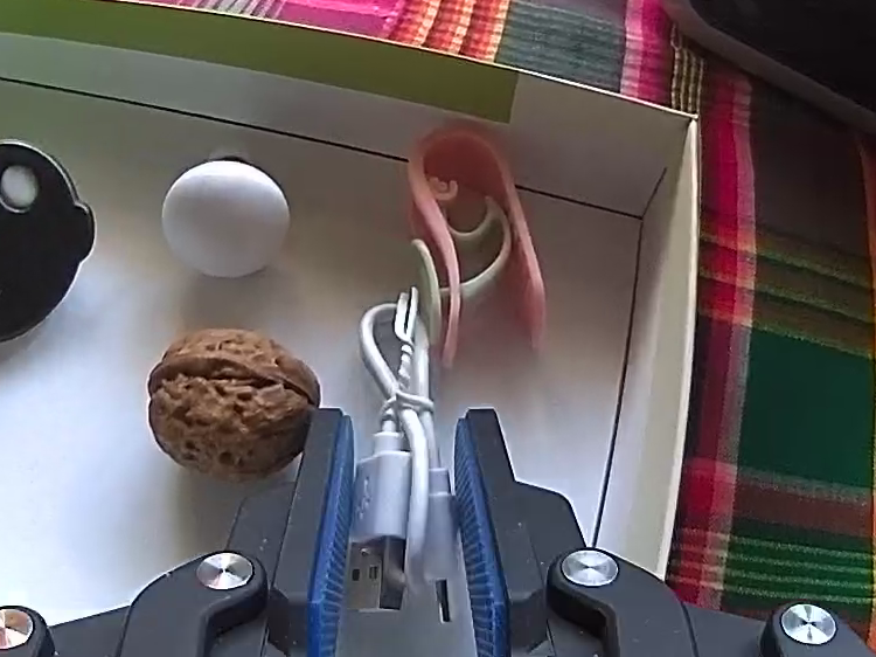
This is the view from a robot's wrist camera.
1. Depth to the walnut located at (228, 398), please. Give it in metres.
0.112
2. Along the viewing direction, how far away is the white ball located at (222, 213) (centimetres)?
13.5
